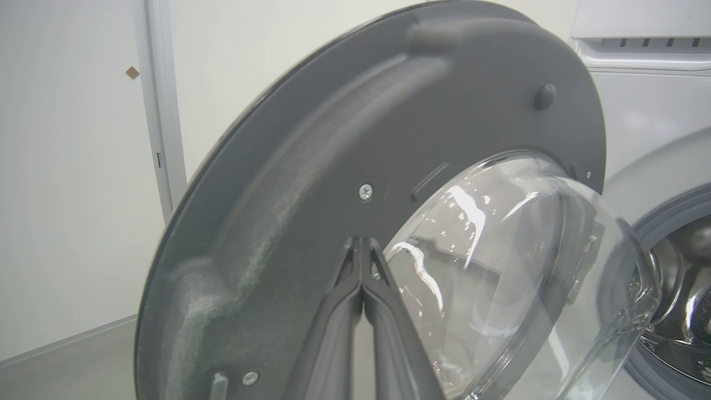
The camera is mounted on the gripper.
what depth is point (166, 56) at
In metres, please. Use a full sentence.
By my estimate, point (166, 56) is 0.469 meters from the camera.
distance camera point (111, 110)
In metres, please. Use a full sentence.
Point (111, 110) sits 0.478 meters from the camera.
Tell me how far into the scene point (78, 114) sits, measured from the camera. In metres, please. Use a full sentence.
Looking through the camera, point (78, 114) is about 0.462 meters away.
How long would a straight line from point (91, 91) to point (80, 109) be (metres)? Use a full sentence.
A string stretched from point (91, 91) to point (80, 109) would measure 0.039 meters.
